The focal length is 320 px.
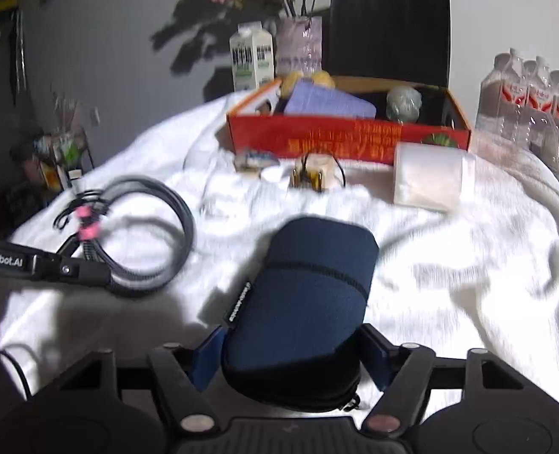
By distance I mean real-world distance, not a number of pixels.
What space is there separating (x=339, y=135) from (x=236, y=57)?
41.9cm

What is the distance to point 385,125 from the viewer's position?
13.99 inches

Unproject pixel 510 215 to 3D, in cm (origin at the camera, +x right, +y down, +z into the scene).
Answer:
(25.4, -1.9, 28.1)

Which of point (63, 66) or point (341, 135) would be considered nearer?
point (341, 135)

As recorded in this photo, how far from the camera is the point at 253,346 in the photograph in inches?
4.84

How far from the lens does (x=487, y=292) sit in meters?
0.17

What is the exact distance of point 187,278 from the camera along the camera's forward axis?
0.24 metres

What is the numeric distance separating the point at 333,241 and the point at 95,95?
164.2cm

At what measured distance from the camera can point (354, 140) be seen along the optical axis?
1.263 ft

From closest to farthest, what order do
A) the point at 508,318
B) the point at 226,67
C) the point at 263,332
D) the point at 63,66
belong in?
the point at 263,332 < the point at 508,318 < the point at 226,67 < the point at 63,66

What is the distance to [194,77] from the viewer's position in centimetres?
96.4

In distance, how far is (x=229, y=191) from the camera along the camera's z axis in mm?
342

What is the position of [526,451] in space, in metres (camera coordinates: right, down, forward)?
(0.045, 0.040, 0.033)

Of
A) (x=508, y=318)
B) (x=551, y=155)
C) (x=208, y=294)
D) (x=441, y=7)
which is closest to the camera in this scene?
(x=508, y=318)

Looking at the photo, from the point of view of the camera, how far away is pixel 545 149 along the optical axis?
328mm

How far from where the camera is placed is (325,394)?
111mm

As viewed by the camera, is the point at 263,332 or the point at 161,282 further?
the point at 161,282

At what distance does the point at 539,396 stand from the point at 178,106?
121.0cm

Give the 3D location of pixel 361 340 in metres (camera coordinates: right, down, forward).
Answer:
(0.033, 0.046, 0.120)

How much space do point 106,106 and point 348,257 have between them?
1.57 m

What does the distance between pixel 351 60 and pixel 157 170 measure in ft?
1.44

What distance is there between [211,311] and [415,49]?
1.899 feet

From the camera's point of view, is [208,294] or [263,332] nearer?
[263,332]
